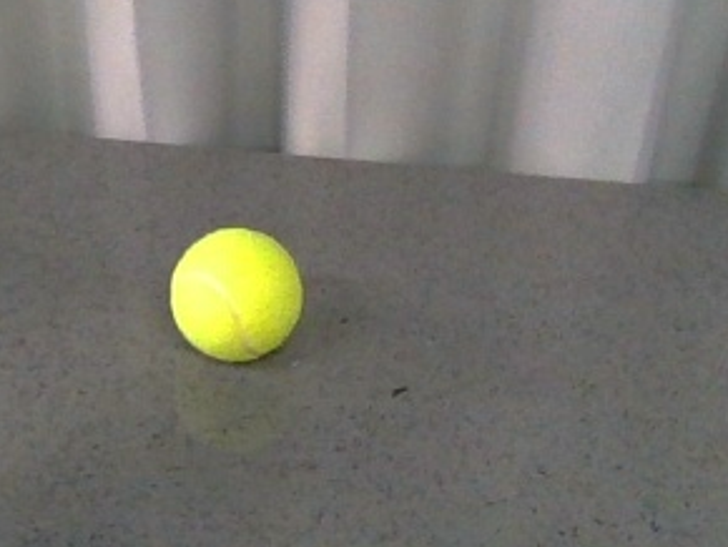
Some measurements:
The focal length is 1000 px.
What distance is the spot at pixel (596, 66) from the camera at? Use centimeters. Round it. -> about 67 centimeters
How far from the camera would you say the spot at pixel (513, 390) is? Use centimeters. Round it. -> about 53 centimeters
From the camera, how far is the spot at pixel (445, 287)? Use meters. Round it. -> about 0.60 meters
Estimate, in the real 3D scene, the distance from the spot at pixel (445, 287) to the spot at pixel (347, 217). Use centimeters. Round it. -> about 9 centimeters
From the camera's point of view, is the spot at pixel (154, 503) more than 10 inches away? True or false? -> true
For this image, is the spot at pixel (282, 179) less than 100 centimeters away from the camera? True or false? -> true
